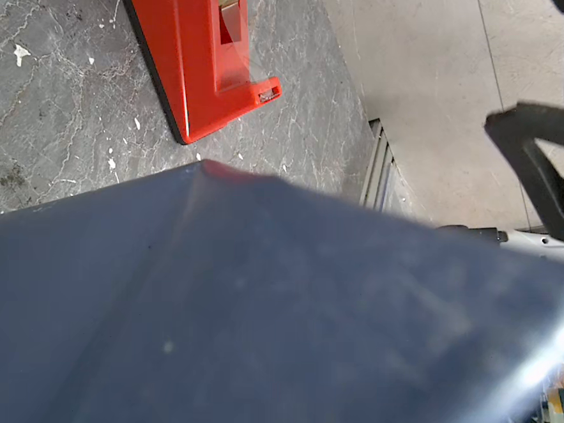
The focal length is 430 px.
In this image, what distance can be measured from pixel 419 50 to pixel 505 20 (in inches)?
4.39

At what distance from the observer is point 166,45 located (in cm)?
27.8

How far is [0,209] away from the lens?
0.18m

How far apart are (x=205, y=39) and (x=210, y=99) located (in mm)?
35

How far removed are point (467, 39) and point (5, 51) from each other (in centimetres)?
66.0

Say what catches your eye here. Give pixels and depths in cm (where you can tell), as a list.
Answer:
- paper (131, 416)
- red tape dispenser (184, 4): 26.4 cm

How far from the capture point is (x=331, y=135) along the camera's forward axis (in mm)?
594

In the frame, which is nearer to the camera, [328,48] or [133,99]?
[133,99]

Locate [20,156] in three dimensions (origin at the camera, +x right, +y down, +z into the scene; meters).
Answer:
(-0.130, -0.026, 0.195)

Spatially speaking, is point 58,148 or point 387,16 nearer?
point 58,148

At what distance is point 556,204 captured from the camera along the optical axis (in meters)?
0.19

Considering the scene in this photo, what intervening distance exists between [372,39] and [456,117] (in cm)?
18.6

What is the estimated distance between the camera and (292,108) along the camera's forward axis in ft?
1.62

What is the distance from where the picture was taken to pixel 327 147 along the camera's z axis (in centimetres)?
57.4

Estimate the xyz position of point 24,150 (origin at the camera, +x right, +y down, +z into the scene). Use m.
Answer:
(-0.130, -0.029, 0.197)

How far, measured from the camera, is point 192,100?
0.941 feet

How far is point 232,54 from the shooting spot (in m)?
0.29

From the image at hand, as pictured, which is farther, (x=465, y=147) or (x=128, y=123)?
(x=465, y=147)
